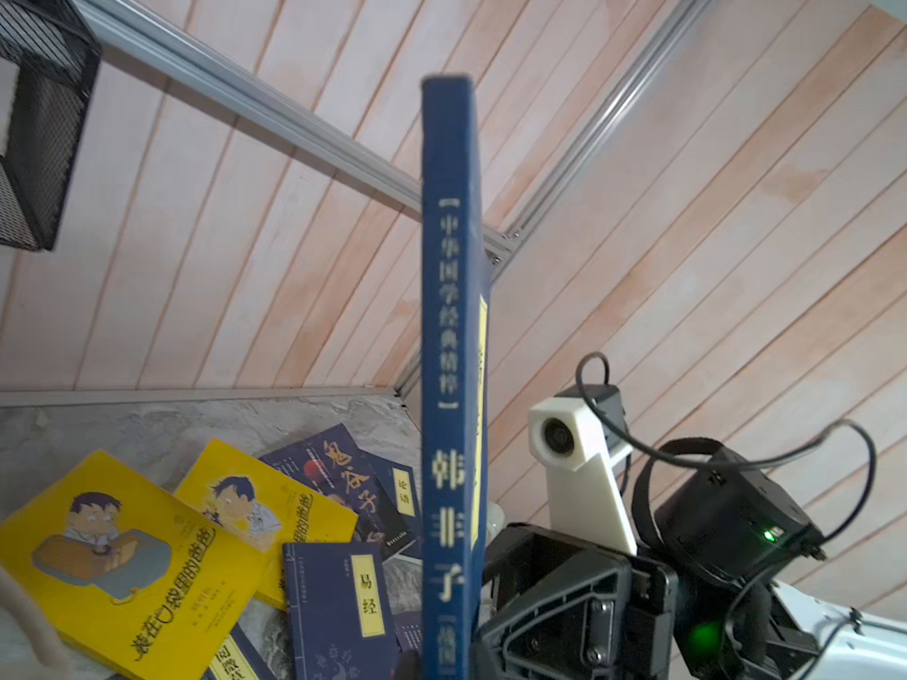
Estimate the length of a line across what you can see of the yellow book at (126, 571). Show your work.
Physical size ≈ 20.6 cm
Endpoints: (25, 506), (226, 636)
Size in the image = √((226 − 25)² + (636 − 506)²) = 239 px
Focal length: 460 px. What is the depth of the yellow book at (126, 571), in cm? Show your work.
Distance from the camera = focal length × physical size ÷ size in the image = 460 × 20.6 ÷ 239 = 39.6 cm
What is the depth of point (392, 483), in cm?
75.5
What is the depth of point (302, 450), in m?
0.650
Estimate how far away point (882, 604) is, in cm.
65.3
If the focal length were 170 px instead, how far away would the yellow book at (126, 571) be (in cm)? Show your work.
Distance from the camera = focal length × physical size ÷ size in the image = 170 × 20.6 ÷ 239 = 14.7 cm
